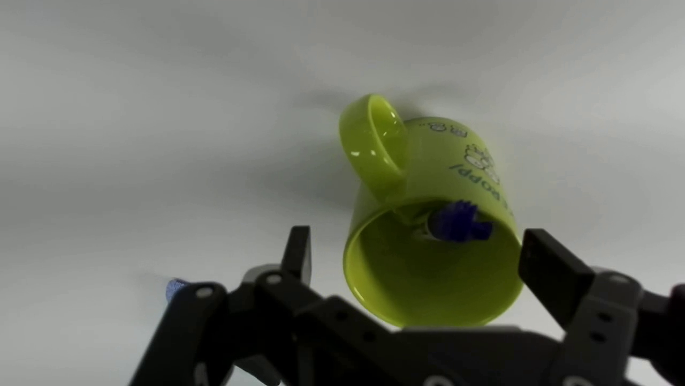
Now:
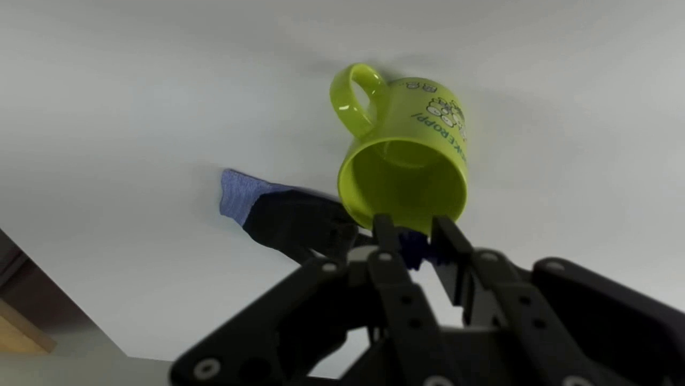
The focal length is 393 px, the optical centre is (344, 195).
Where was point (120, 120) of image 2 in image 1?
[50, 228]
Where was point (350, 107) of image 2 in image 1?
moved
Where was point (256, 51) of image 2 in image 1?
[205, 166]
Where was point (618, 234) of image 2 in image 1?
hidden
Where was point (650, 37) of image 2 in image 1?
[620, 171]
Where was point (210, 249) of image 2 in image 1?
hidden
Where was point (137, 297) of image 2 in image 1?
out of view
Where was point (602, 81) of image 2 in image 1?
[574, 209]
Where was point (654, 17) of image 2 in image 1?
[623, 154]
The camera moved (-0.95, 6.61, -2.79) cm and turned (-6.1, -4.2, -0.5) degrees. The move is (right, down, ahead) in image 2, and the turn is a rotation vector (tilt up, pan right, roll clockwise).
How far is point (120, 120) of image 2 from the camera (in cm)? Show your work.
In image 1: (50, 228)
Lens distortion: small
With the camera's turn undone = (50, 228) rotated by (6.1, 4.2, 0.5) degrees = (93, 183)
Shift in y = 183 − 120 = 63 px
Pixels from centre = 183 − 195 = -12 px
Depth = (focal length × move down − pixels from centre × move ahead) ÷ shift = (393 × 6.61 − (-12) × (-2.79)) ÷ 63 = (2597.73 − 33.48) ÷ 63 = 2564.25 ÷ 63 = 40.7 cm
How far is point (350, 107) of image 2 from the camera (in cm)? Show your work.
In image 1: it moved, so can't triangulate
Depth by eye ≈ 25.3 cm
